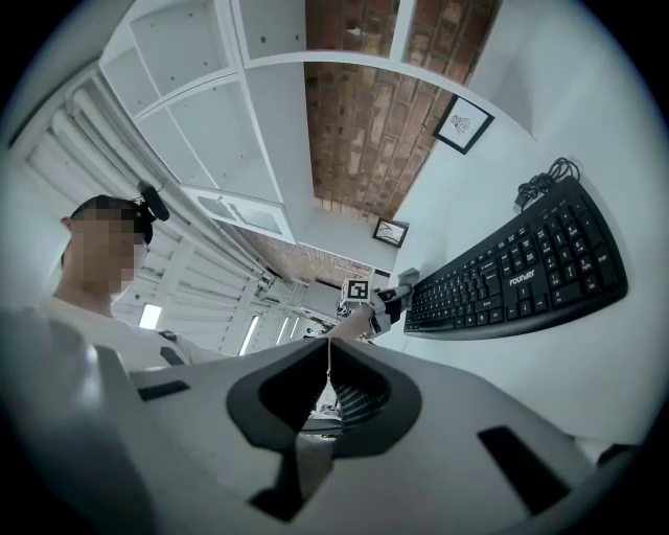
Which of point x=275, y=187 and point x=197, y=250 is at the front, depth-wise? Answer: The closer one is point x=275, y=187.
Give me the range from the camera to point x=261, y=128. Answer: The camera is 0.272 meters from point x=261, y=128.
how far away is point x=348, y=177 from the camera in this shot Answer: It's about 0.684 meters away.
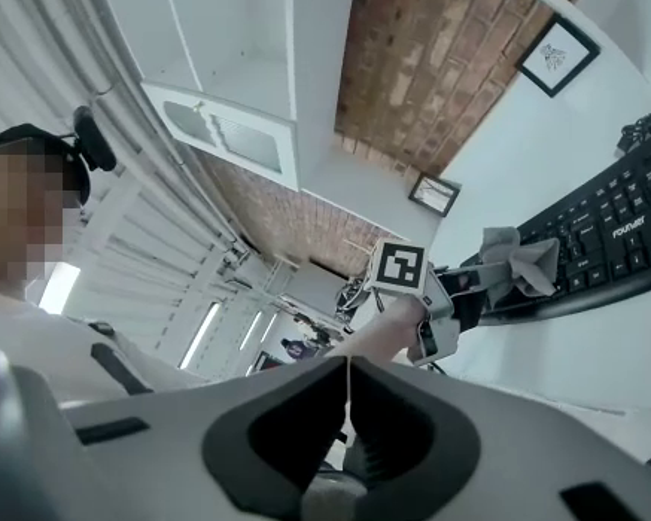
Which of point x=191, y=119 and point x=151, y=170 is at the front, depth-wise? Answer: The closer one is point x=191, y=119.
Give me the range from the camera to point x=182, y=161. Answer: The camera is 1.610 meters from point x=182, y=161.
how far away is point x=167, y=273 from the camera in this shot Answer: It's about 2.636 meters away.
